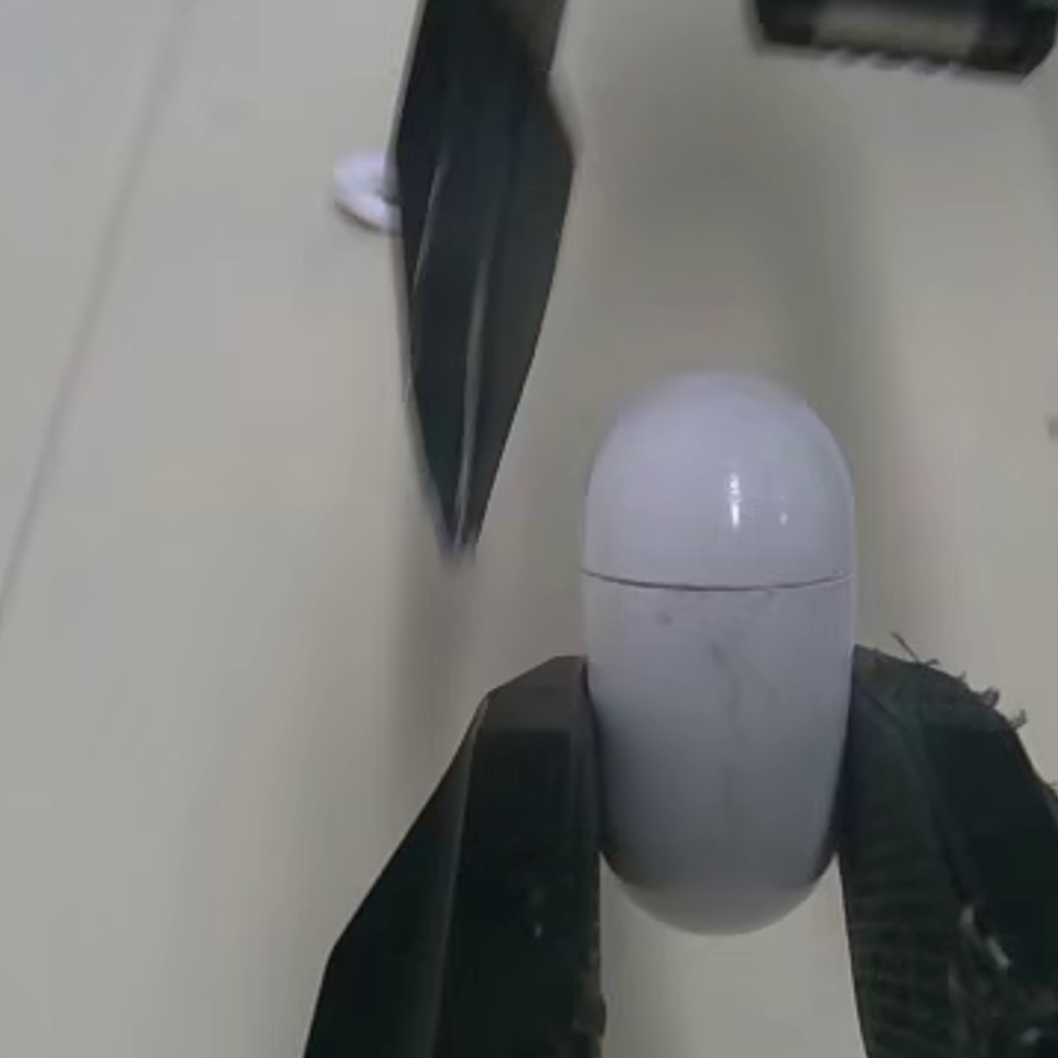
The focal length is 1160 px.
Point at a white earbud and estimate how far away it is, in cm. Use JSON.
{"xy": [719, 503], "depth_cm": 8.0}
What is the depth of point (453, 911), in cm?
6.7
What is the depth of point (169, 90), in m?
0.345
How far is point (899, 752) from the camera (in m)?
0.074
